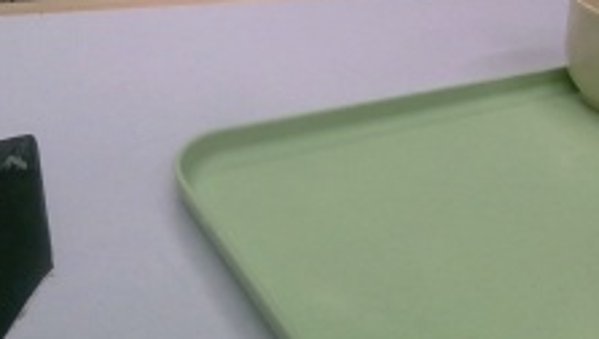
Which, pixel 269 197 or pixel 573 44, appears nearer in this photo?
pixel 269 197

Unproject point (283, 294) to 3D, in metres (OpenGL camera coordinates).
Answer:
(-0.006, -0.044, -0.213)

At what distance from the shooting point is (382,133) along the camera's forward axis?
0.32 metres

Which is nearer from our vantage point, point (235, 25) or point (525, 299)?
point (525, 299)

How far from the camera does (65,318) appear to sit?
19.3cm

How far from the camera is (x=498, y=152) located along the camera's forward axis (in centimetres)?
31.9

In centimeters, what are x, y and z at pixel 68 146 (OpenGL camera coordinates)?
(-11.1, 1.1, -27.5)

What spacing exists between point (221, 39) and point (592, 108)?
0.25 meters

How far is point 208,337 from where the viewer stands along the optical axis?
0.642 feet

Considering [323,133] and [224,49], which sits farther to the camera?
[224,49]

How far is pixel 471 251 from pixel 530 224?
4.0cm

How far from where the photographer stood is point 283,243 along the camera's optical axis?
23.5 centimetres

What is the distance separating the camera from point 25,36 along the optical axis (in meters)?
0.38

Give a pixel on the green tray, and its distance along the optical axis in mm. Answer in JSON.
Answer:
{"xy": [455, 248], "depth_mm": 247}

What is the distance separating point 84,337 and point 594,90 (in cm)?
32.5

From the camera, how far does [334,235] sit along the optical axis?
24.4 cm

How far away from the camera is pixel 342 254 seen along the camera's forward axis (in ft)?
0.77

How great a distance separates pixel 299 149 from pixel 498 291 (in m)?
0.11
